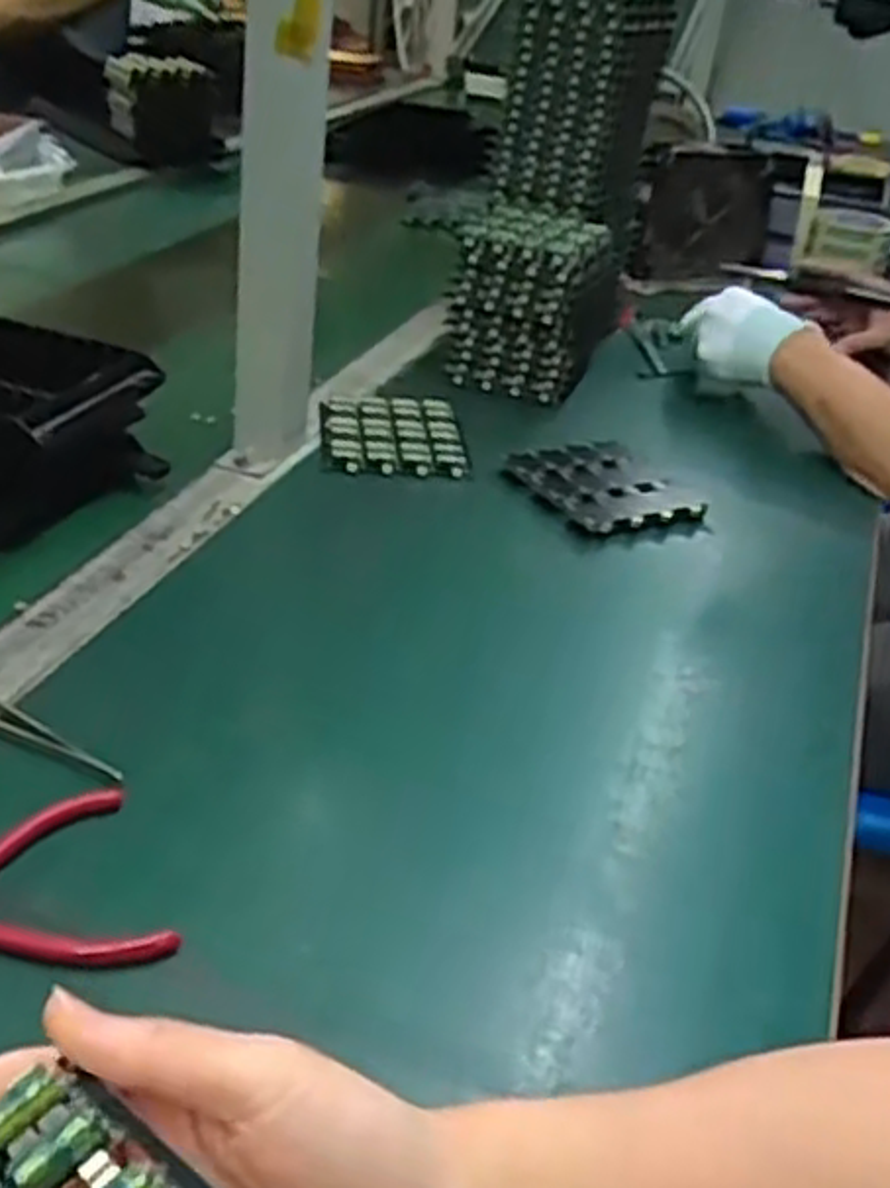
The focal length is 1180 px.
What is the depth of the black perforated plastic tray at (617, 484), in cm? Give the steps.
Opposite edges: (502, 468), (707, 510)
Physical size ~ 14.8 cm
Size in pixels = sqrt((707 - 502)**2 + (510 - 468)**2) = 209 px
Distance = focal length * physical size / size in pixels = 1180 * 14.8 / 209 = 83.6 cm
